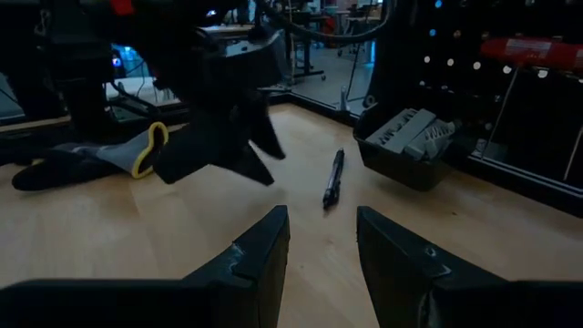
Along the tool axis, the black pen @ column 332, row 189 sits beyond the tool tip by 19.1 cm.
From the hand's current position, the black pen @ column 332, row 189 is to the right.
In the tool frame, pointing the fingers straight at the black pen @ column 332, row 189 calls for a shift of 3.1 cm to the right and 8.0 cm down.
